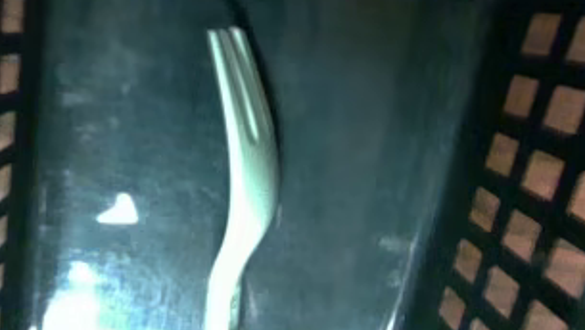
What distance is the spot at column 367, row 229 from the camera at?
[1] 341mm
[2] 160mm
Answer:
2
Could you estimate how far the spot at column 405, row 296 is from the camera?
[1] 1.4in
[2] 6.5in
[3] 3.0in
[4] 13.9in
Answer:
2
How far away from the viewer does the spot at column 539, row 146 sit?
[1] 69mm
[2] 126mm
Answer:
2
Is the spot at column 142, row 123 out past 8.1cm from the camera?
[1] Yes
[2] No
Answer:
1
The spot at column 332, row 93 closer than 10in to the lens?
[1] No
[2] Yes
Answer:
2
